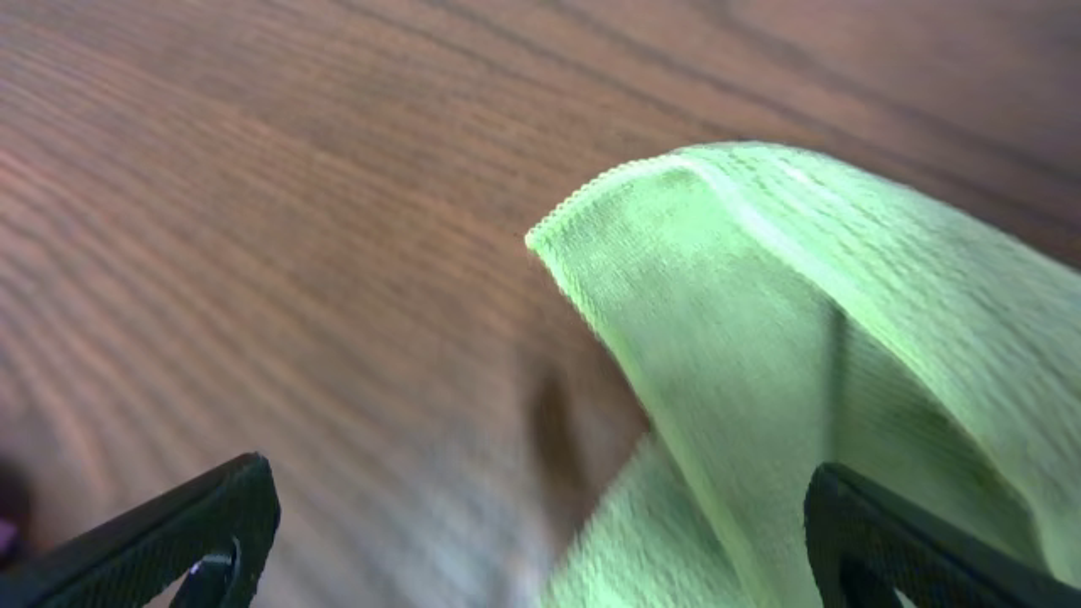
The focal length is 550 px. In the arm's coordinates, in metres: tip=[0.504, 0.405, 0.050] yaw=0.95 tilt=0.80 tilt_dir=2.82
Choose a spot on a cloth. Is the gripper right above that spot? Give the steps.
Cloth: pixel (831, 323)
Going straight down, the gripper lands at: (592, 499)
Offset right in the picture ≈ 0.062 m
Offset up in the picture ≈ 0.042 m
Picture right, in the arm's axes = (cos(yaw), sin(yaw)) = (cos(0.95), sin(0.95)) = (0.582, 0.813)
Picture up, in the arm's axes = (-sin(yaw), cos(yaw)) = (-0.813, 0.582)
Move = offset right · picture right + offset up · picture up = 0.062 · (0.582, 0.813) + 0.042 · (-0.813, 0.582) = (0.002, 0.075) m
Target = tip + move = (0.504, 0.405) + (0.002, 0.075) = (0.506, 0.480) m
Length of the move = √(0.002² + 0.075²) = 0.075 m
Lined up (within 0.02 m)? 0.075 ≥ 0.02, so no
